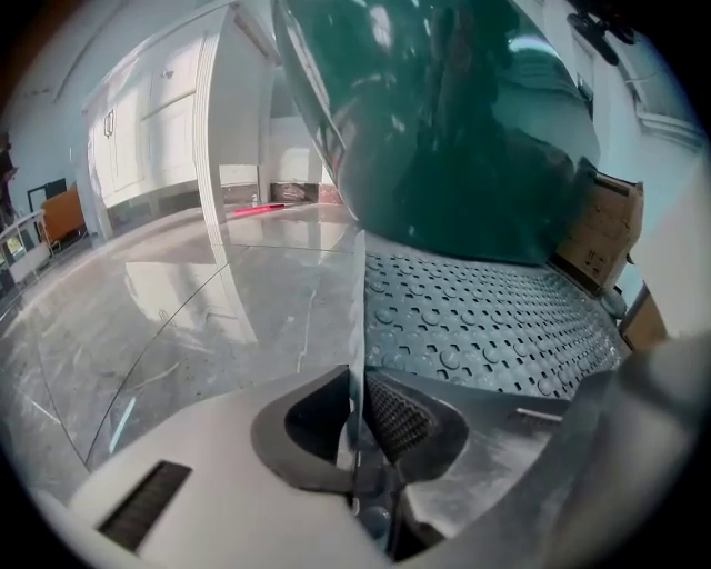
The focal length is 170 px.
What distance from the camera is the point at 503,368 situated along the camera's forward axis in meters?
0.131

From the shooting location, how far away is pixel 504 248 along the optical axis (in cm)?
35.9

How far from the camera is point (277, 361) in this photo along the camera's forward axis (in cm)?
13.1

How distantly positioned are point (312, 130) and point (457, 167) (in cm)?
34.2

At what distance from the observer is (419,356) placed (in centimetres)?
14.4

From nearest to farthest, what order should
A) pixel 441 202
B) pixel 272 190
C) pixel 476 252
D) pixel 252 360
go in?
pixel 252 360 < pixel 441 202 < pixel 476 252 < pixel 272 190

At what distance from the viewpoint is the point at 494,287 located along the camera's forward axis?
0.880ft

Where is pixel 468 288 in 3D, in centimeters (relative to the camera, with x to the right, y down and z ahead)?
(18.6, 0.6, 25.2)

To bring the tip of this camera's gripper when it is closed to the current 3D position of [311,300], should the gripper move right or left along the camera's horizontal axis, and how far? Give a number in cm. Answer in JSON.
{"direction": "left", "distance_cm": 6.3}

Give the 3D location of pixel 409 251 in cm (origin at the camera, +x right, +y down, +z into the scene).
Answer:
(11.7, -7.4, 36.2)

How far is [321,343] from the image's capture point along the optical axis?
0.503ft

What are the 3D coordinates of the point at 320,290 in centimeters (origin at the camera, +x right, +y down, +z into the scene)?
(-4.7, 0.8, 22.0)

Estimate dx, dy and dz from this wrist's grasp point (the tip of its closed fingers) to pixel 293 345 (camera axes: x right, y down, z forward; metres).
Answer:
(-0.067, 0.003, 0.038)

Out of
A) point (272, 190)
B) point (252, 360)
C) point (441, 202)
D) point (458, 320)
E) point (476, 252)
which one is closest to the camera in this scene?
point (252, 360)

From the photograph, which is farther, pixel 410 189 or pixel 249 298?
pixel 410 189

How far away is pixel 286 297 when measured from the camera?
203mm

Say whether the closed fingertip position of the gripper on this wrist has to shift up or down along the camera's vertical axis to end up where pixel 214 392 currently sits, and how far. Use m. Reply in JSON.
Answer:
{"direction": "down", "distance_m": 0.032}

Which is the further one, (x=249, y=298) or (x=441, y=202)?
(x=441, y=202)

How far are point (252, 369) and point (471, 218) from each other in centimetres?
43.0

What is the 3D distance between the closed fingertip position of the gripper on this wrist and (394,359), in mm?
42

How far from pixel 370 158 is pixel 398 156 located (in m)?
0.058

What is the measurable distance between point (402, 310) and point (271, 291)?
6.59 inches

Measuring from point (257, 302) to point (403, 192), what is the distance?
320 mm

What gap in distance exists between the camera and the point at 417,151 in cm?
24.2

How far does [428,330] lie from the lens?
171mm

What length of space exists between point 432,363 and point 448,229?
0.296 metres
